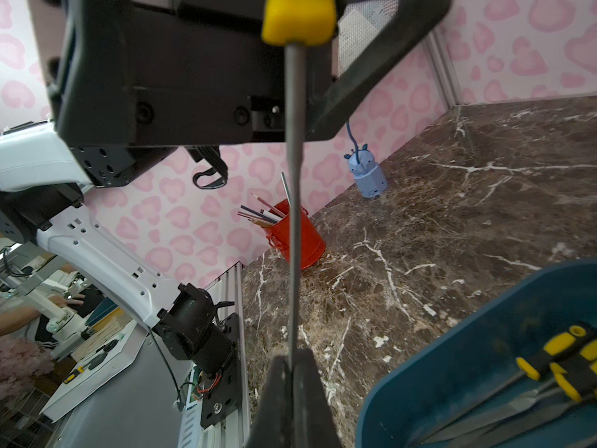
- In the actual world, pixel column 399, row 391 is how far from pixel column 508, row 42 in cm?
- Around 67.0 centimeters
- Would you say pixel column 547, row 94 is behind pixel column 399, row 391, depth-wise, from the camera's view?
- Yes
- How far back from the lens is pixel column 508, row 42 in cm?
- Around 55.8 centimeters
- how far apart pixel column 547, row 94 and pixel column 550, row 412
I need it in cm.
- Around 58.8 centimeters
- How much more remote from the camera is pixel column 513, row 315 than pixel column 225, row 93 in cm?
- Around 13.5 centimeters
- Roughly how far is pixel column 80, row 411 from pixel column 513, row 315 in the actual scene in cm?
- Around 90.7 centimeters
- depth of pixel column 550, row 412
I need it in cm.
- Around 21.4 centimeters
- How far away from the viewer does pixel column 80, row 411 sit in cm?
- Around 63.2 centimeters
